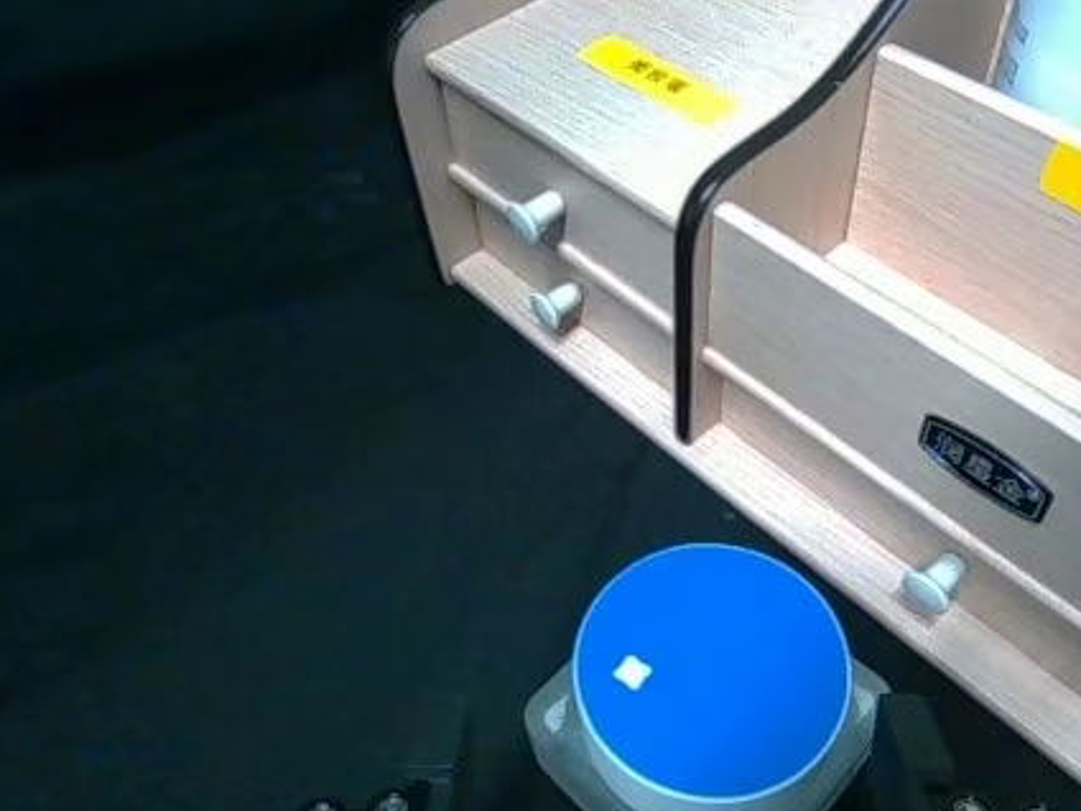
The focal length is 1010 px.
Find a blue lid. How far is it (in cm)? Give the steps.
Pixel: (710, 669)
Endpoints: (572, 673), (850, 673)
Apparent size = 850 - 572 = 278 px
Physical size ~ 5.3 cm
Distance = focal length * physical size / apparent size = 1010 * 5.3 / 278 = 19.3 cm
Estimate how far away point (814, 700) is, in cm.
18.8
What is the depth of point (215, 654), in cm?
26.1
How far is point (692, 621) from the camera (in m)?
0.200
